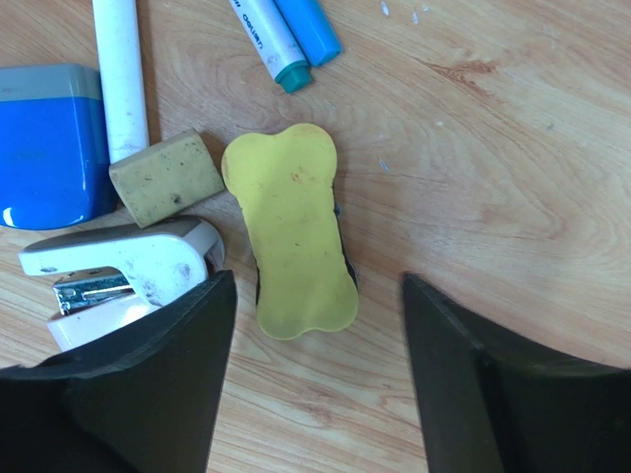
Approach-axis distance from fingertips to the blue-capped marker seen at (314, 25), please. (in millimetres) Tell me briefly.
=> 60 millimetres forward.
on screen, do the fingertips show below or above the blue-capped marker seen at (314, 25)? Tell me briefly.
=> In the picture, the fingertips are below the blue-capped marker seen at (314, 25).
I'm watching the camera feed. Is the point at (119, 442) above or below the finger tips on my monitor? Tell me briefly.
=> The point at (119, 442) appears below the finger tips in the shot.
